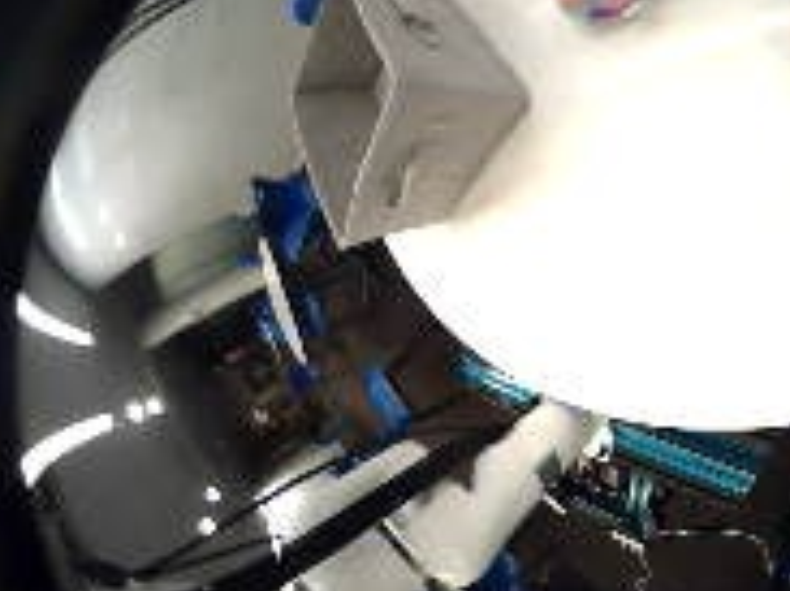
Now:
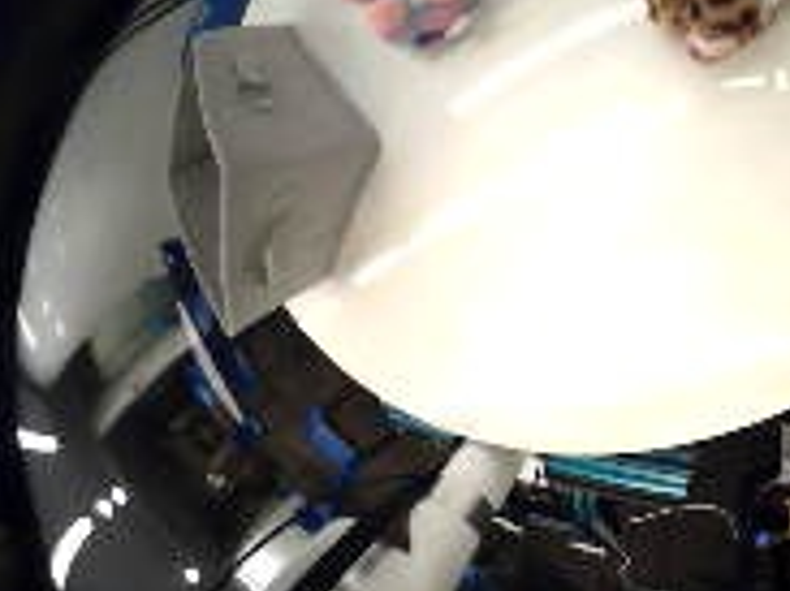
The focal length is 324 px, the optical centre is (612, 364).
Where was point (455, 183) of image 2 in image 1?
[599, 148]
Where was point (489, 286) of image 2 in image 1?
[613, 247]
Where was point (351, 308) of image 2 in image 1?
[462, 255]
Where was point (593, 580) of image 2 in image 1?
[617, 586]
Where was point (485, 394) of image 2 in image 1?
[580, 354]
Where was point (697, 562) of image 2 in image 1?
[719, 590]
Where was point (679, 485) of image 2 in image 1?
[744, 482]
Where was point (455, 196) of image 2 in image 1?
[596, 160]
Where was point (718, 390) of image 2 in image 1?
out of view
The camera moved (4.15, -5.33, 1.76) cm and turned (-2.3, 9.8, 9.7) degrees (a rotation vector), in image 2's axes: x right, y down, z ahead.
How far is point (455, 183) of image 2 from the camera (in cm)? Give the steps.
In image 1: (599, 148)
Lens distortion: too large to triangulate
Depth ≈ 24.3 cm
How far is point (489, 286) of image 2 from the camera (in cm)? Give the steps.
In image 1: (613, 247)
Lens distortion: small
Without the rotation = (613, 247) rotated by (2.3, -9.8, -9.7) degrees = (535, 236)
Shift in y = 236 − 286 = -50 px
Pixels from centre = 236 − 364 = -128 px
Depth = (focal length × move down − pixels from centre × move ahead) ÷ shift = (324 × (-5.33) − (-128) × 1.76) ÷ (-50) = (-1726.92 − (-225.28)) ÷ (-50) = -1501.64 ÷ (-50) = 30.0 cm
